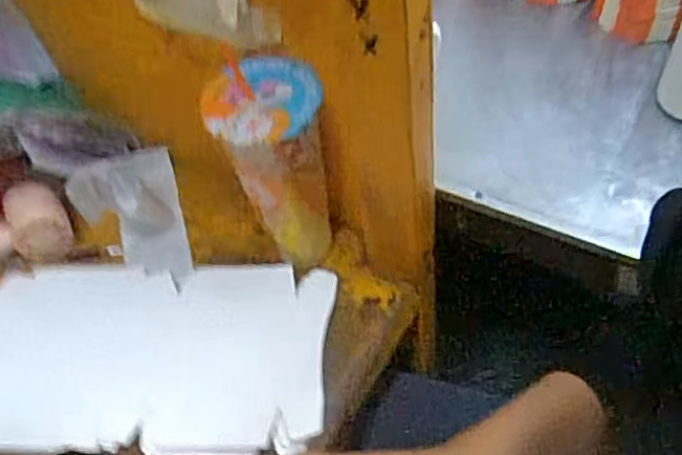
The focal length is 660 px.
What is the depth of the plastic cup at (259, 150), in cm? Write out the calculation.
Opposite edges: (220, 72), (328, 256)
True size ≈ 17.7 cm
Apparent size = √((328 − 220)² + (256 − 72)²) = 213 px
Depth = focal length × true size ÷ apparent size = 660 × 17.7 ÷ 213 = 54.8 cm
